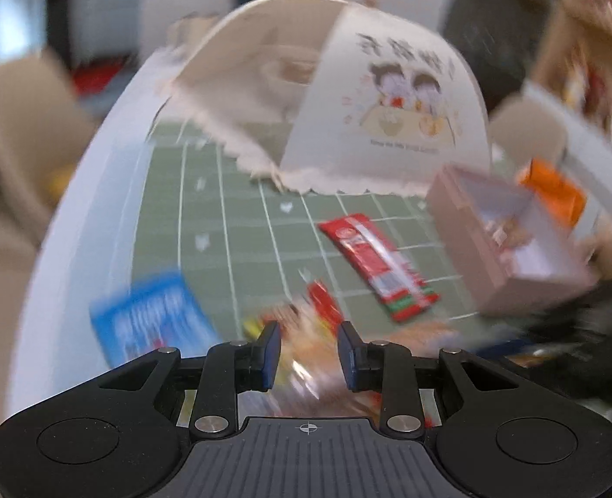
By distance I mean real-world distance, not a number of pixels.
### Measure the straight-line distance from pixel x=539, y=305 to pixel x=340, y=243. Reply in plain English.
The Euclidean distance from pixel x=539, y=305 to pixel x=340, y=243 measures 25.4 centimeters.

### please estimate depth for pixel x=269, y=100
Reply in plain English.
Pixel x=269, y=100 lies at roughly 58.8 centimeters from the camera.

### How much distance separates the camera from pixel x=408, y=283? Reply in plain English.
The photo places pixel x=408, y=283 at a depth of 31.6 centimeters.

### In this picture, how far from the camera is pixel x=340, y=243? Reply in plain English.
The estimated depth of pixel x=340, y=243 from the camera is 34.0 centimeters.

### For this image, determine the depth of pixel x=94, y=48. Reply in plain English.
The camera depth at pixel x=94, y=48 is 266.2 centimeters.

